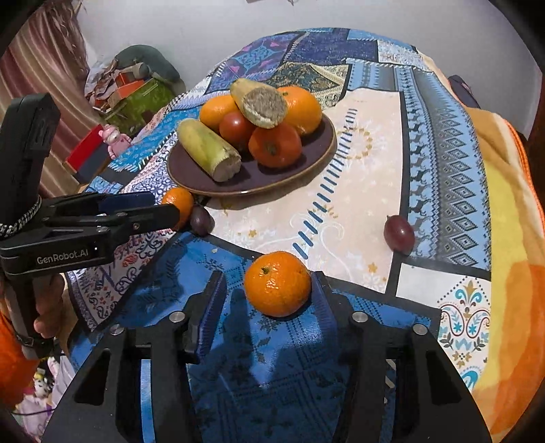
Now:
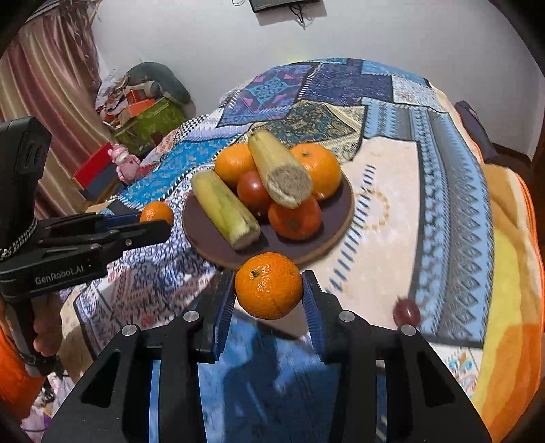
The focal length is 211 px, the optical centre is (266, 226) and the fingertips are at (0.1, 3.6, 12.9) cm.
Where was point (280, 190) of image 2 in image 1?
[256, 112]
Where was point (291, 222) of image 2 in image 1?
[269, 147]
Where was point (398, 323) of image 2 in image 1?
[390, 243]
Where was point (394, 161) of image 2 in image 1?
[377, 105]
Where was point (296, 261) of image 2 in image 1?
[276, 184]
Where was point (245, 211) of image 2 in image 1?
[225, 143]
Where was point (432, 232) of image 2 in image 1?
[417, 160]
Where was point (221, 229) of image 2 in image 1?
[203, 163]
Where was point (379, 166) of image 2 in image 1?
[362, 109]
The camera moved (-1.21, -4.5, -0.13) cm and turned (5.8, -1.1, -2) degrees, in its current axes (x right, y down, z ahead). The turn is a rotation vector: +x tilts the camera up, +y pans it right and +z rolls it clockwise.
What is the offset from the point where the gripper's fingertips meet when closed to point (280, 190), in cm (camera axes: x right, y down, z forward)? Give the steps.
Same point in image 1: (256, 112)
Lens distortion: too large to triangulate
Depth ≈ 15.1 cm
Right of the camera = (x - centre x) · depth / focal length = (280 - 266) · 15.1 / 211 = 1.0 cm
Down from the camera = (y - centre y) · depth / focal length = (190 - 226) · 15.1 / 211 = -2.6 cm
From the fingertips = (right, down, depth) - fingertips = (1.0, -2.6, 15.1) - (0.1, 3.6, 12.9) = (0.9, -6.2, 2.2) cm
If I closed now, would that point be between the fingertips? no
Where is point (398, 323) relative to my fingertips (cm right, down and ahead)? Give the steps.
Same point in image 1: (390, 243)
Lens distortion: too large to triangulate
Depth ≈ 12.1 cm
Right of the camera ≈ 9.7 cm
Down from the camera ≈ 7.1 cm
From the fingertips = (right, down, depth) - fingertips = (9.7, 7.1, 12.1) - (0.1, 3.6, 12.9) = (9.6, 3.5, -0.8) cm
If I closed now, would that point be between the fingertips? no
